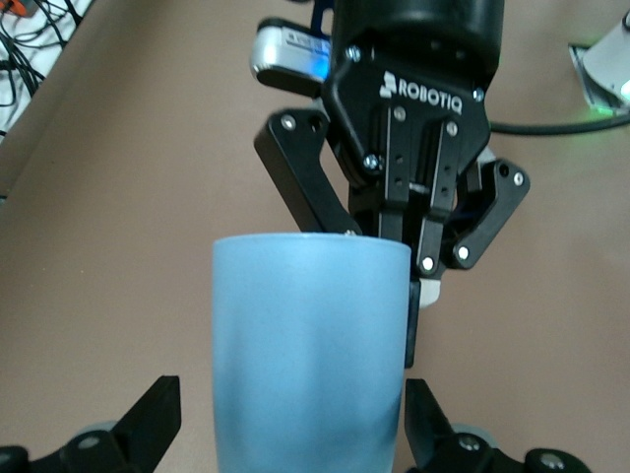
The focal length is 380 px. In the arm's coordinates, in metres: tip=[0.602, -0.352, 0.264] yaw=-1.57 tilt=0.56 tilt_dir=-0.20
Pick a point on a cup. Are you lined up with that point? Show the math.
Cup: pixel (310, 350)
Going straight down, the gripper lands at: (294, 385)
Error right in the image ≈ 0.001 m
Error up in the image ≈ 0.003 m
Image right, in the arm's axes = (cos(yaw), sin(yaw)) = (cos(-1.57), sin(-1.57)) = (0.001, -1.000)
Image up, in the arm's axes = (-sin(yaw), cos(yaw)) = (1.000, 0.001)
Move = error right * image right + error up * image up = 0.001 * (0.001, -1.000) + 0.003 * (1.000, 0.001) = (0.003, -0.001) m
Target = tip + move = (0.602, -0.352) + (0.003, -0.001) = (0.605, -0.353) m
Distance to move = sqrt(0.003^2 + (-0.001)^2) = 0.003 m
Lined up (within 0.02 m)? 0.003 < 0.02, so yes
